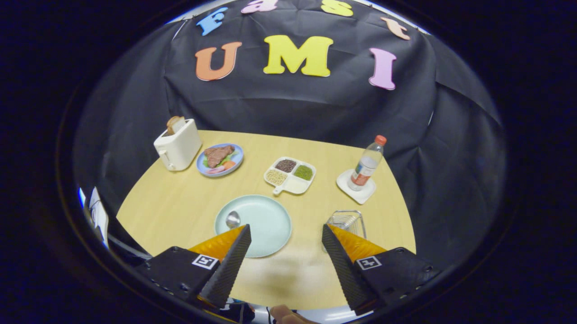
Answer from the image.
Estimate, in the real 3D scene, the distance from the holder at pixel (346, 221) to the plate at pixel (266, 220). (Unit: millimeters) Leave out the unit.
213
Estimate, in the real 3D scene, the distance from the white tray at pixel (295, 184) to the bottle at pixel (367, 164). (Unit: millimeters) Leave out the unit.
237
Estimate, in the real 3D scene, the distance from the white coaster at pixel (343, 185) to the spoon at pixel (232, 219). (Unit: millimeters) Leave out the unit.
368
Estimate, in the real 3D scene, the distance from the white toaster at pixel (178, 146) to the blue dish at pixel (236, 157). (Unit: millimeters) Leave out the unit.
245
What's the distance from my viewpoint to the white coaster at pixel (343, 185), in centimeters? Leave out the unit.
47.0
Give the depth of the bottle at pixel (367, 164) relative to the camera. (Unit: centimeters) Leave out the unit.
38.1
